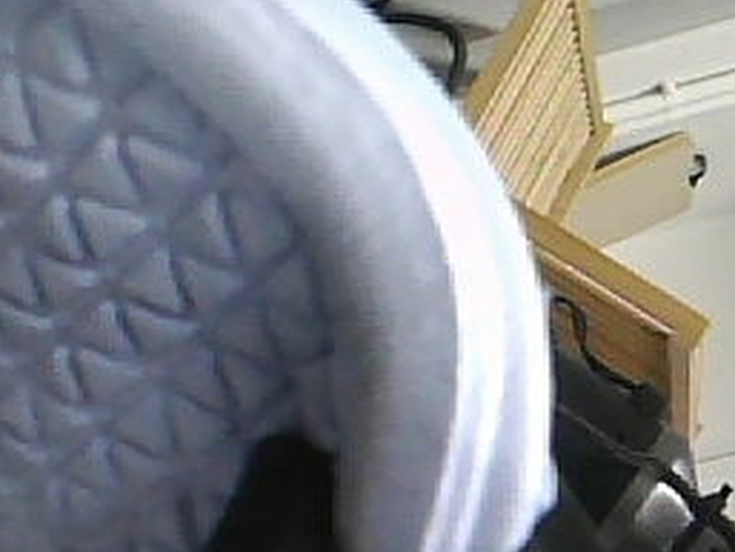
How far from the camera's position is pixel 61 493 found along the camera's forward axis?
0.13 metres

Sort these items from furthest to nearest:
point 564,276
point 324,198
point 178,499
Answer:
1. point 564,276
2. point 178,499
3. point 324,198

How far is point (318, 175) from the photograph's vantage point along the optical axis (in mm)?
94

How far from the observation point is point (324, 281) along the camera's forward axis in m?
0.10

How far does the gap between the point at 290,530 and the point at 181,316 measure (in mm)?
20

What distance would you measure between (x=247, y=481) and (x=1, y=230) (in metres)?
0.03

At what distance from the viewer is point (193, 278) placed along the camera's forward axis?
10.6 cm

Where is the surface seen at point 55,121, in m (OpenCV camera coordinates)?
(-0.023, -0.012, 0.106)

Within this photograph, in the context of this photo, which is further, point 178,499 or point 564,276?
point 564,276

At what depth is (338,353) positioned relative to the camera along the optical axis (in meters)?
0.10

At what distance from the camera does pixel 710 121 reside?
1.50m

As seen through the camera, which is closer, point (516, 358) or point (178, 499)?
point (516, 358)

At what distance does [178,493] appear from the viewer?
120 mm

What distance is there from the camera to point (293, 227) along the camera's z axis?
0.323 feet

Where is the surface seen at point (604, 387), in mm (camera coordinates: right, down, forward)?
(83, 39, 493)

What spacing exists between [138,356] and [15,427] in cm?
1.9

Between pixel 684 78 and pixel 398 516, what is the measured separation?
1366mm

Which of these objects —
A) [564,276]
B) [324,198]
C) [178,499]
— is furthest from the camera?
[564,276]

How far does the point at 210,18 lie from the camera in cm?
9.6

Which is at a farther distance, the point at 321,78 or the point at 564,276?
the point at 564,276

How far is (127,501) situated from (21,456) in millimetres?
12

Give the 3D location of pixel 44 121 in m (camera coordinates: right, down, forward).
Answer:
(-0.024, -0.012, 0.107)
